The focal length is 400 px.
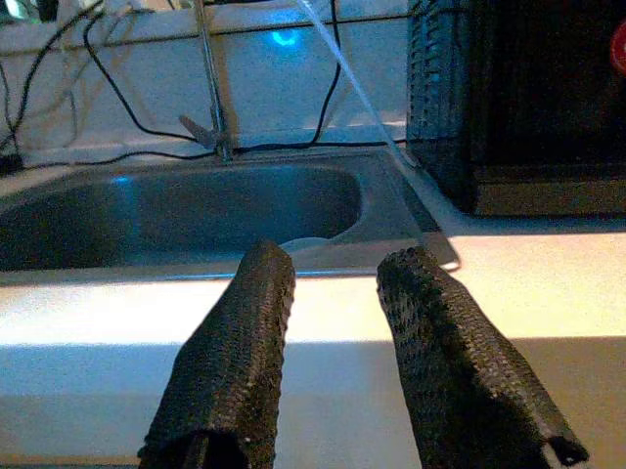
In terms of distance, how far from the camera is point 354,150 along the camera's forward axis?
1.916 feet

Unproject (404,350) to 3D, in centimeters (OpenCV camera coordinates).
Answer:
(2.0, 2.7, 8.8)

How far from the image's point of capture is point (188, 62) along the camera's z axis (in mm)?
597

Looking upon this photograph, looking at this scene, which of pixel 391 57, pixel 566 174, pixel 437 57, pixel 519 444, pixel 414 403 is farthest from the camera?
pixel 391 57

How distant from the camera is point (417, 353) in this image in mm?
79

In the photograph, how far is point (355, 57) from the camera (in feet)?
1.883

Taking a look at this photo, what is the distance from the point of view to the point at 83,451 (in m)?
0.230

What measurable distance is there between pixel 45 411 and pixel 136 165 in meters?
0.497

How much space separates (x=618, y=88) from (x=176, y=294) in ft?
1.139

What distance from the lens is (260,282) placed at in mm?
81

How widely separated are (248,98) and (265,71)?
0.162 feet

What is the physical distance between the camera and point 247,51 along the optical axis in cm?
58.6

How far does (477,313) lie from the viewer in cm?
7.2

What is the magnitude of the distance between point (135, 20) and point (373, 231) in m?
0.518

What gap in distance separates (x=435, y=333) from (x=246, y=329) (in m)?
0.034

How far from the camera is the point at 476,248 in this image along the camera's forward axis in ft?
0.842

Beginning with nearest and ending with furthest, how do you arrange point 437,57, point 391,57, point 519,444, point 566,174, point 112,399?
point 519,444 < point 112,399 < point 566,174 < point 437,57 < point 391,57

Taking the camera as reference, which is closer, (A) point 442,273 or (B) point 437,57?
(A) point 442,273

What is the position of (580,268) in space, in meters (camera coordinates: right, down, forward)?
(0.154, 0.023, 0.226)

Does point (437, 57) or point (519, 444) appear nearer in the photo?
point (519, 444)

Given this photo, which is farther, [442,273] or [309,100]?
[309,100]

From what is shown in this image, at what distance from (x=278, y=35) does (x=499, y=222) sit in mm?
441

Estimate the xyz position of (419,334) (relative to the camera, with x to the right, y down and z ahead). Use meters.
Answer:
(0.021, 0.021, 0.078)
